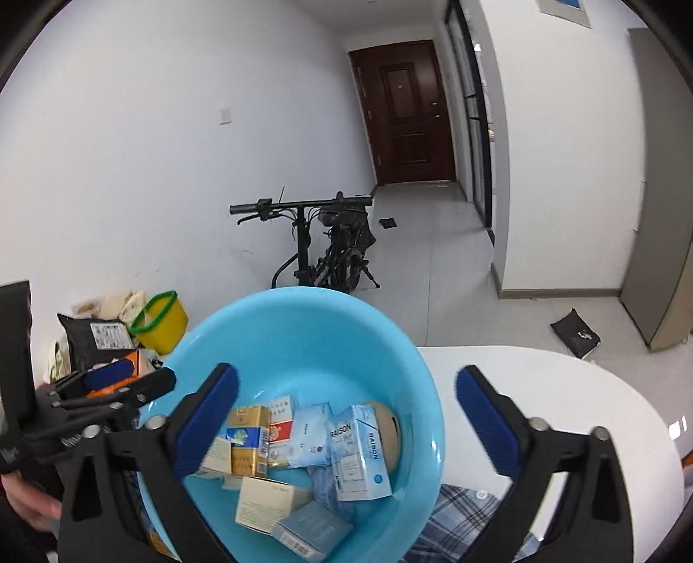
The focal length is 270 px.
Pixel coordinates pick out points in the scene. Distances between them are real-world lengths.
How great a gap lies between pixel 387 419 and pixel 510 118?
1.308 metres

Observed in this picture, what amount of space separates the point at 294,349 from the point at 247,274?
104.0 cm

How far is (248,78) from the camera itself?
1.065 meters

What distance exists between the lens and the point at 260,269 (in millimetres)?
1340

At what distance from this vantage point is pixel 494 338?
47.86 inches

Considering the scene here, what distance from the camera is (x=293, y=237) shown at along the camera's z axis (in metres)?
1.646

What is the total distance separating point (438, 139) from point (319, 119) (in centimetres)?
209.8

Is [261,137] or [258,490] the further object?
[261,137]

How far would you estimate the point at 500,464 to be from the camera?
2.49 inches

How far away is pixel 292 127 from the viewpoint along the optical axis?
61.51 inches

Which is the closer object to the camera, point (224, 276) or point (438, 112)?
point (224, 276)

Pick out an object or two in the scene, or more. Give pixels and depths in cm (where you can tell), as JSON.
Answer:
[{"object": "grey-blue box", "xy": [312, 531]}, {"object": "pale blue RAISON box", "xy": [360, 455], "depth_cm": 18.8}]

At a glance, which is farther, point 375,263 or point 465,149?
point 465,149

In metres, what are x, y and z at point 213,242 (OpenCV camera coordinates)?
(-0.559, -0.204, 1.023)

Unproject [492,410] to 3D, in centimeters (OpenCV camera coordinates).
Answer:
(5.0, 4.1, 7.4)

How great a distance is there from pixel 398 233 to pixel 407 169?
1.805m

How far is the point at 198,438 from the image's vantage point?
6.9cm

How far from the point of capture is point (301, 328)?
28.8 centimetres
